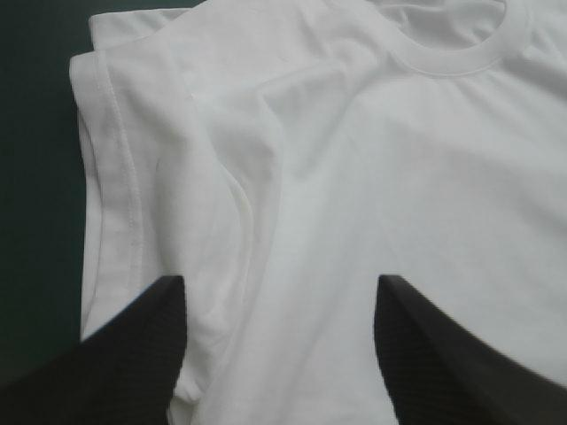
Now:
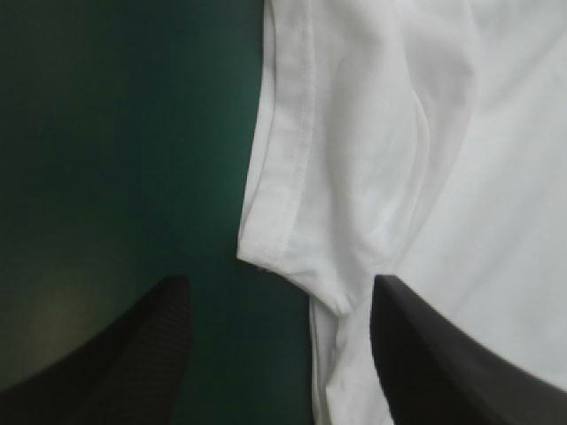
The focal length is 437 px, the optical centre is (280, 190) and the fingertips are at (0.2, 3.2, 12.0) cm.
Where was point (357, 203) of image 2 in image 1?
[190, 289]
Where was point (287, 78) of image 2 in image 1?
[110, 183]
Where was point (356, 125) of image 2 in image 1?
[178, 217]
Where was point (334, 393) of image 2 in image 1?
out of view
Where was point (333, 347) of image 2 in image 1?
out of view
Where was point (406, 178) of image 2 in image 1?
[237, 251]
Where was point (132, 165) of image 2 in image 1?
out of view
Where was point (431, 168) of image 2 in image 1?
[256, 239]
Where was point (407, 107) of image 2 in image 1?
[222, 192]
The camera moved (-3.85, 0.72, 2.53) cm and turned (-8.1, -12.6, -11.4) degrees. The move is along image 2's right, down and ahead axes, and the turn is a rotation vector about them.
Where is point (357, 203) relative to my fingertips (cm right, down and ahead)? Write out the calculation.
Match in image 1: (190, 289)
Lens distortion: small
With the camera's turn undone = (190, 289) rotated by (8.1, 12.6, 11.4) degrees = (277, 215)
Shift in x = 277 - 357 = -80 px
Pixels from centre = 277 - 280 = -3 px
Depth = (focal length * move right - pixels from centre * move ahead) / shift = (437 * (-3.85) - (-3) * 2.53) / (-80) = (-1682.45 - (-7.59)) / (-80) = -1674.86 / (-80) = 20.9 cm
Right of the camera = (x - centre x) * depth / focal length = (357 - 280) * 20.9 / 437 = 3.7 cm
Down from the camera = (y - centre y) * depth / focal length = (203 - 190) * 20.9 / 437 = 0.6 cm
From the fingertips = (right, down, depth) - fingertips = (3.7, 0.6, 20.9) - (0.2, 3.2, 12.0) = (3.5, -2.6, 8.9) cm
Would closing now pinch that exact spot? no
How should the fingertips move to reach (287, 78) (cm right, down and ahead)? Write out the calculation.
Match in image 1: (110, 183)
Lens distortion: small
With the camera's turn undone = (110, 183) rotated by (8.1, 12.6, 11.4) degrees = (222, 100)
Shift in x = 222 - 287 = -65 px
Pixels from centre = 222 - 280 = -58 px
Depth = (focal length * move right - pixels from centre * move ahead) / shift = (437 * (-3.85) - (-58) * 2.53) / (-65) = (-1682.45 - (-146.74)) / (-65) = -1535.71 / (-65) = 23.6 cm
Right of the camera = (x - centre x) * depth / focal length = (287 - 280) * 23.6 / 437 = 0.4 cm
Down from the camera = (y - centre y) * depth / focal length = (78 - 190) * 23.6 / 437 = -6.0 cm
From the fingertips = (right, down, depth) - fingertips = (0.4, -6.0, 23.6) - (0.2, 3.2, 12.0) = (0.2, -9.2, 11.6) cm
Would closing now pinch that exact spot? no
